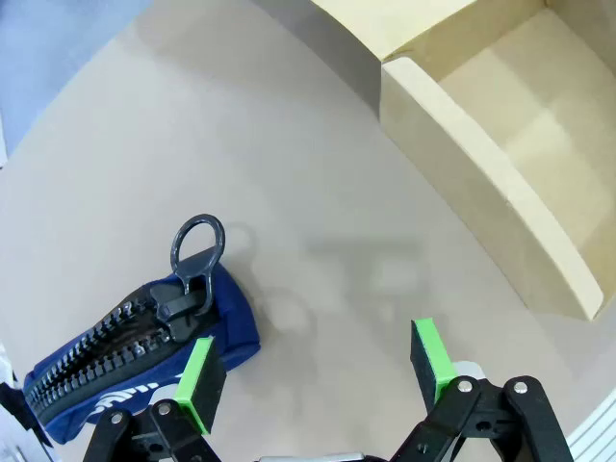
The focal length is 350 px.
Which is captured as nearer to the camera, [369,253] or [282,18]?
[369,253]

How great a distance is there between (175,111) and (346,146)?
157 millimetres

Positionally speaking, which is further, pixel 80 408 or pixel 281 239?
pixel 281 239

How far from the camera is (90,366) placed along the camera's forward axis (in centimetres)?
16.3

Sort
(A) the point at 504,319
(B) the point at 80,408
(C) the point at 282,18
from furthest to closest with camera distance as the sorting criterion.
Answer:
(C) the point at 282,18 > (A) the point at 504,319 > (B) the point at 80,408

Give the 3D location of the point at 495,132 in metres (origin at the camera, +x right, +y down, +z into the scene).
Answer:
(0.148, -0.082, 0.241)

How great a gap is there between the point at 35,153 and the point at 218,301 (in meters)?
0.331

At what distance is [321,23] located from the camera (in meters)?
0.273

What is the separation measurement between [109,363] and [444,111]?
8.93 inches

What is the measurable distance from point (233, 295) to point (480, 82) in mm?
254

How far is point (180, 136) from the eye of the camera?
281 mm

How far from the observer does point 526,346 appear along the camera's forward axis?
0.222 metres

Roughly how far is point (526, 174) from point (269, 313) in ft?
0.745

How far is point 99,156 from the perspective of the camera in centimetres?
29.5

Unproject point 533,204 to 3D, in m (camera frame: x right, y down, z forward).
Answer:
(0.116, -0.016, 0.153)

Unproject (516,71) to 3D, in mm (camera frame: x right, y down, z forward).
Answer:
(181, -143, 242)

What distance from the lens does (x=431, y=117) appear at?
0.170 m

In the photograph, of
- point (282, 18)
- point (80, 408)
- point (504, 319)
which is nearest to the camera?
point (80, 408)

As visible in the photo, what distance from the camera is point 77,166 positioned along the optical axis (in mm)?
300

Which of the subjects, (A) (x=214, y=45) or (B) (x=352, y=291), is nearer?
(B) (x=352, y=291)

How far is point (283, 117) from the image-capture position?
0.879 feet

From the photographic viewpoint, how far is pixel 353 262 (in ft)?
0.816

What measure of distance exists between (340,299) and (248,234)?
8.4cm
